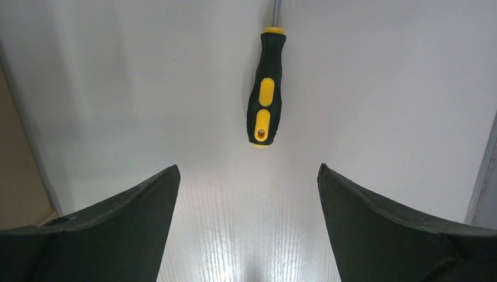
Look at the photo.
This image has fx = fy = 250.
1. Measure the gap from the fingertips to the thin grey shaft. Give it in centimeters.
14.2
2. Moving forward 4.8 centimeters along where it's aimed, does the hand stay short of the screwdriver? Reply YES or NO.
YES
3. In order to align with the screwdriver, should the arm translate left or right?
right
